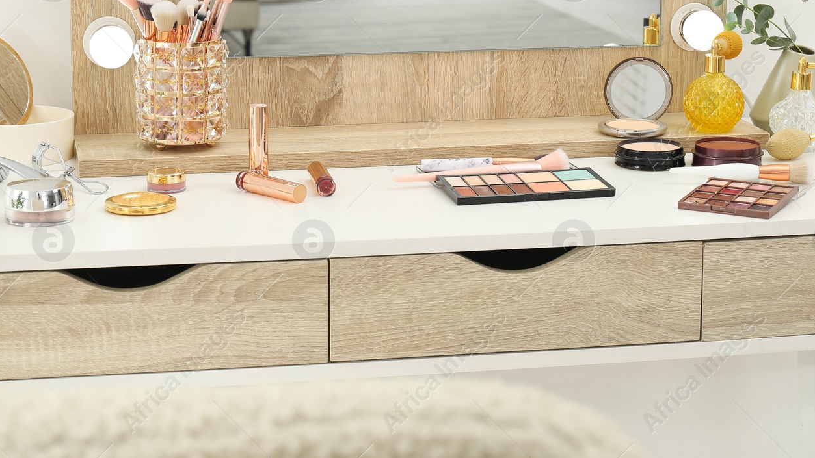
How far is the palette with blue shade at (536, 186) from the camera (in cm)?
219.0
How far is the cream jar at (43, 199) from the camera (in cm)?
208.2
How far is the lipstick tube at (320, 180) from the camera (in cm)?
217.4
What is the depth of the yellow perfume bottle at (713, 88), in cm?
236.2
